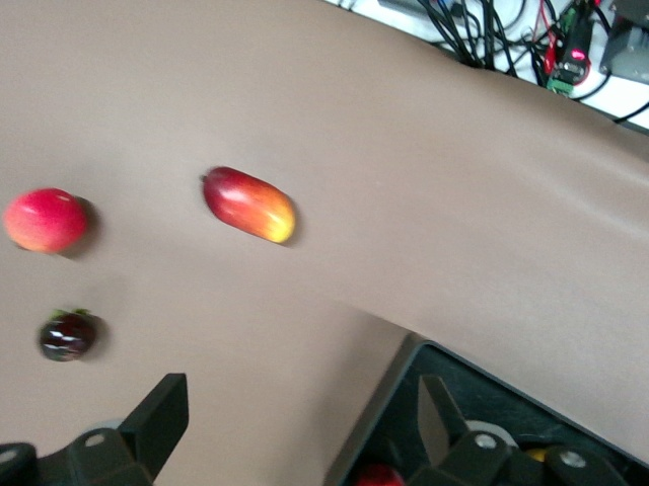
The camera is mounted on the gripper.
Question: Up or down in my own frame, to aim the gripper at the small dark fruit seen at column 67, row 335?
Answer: down

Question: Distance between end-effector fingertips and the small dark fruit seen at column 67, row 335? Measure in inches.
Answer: 16.7in

